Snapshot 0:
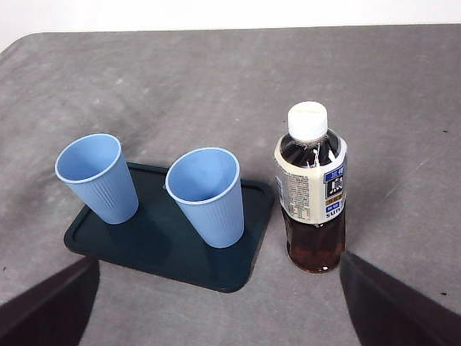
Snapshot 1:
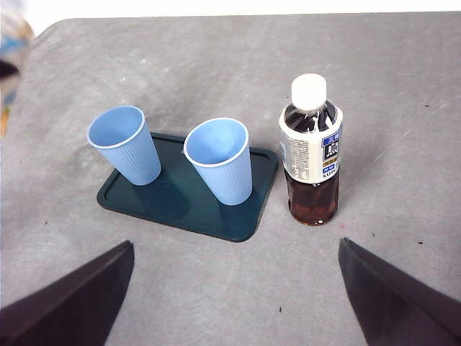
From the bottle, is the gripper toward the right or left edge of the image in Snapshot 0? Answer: left
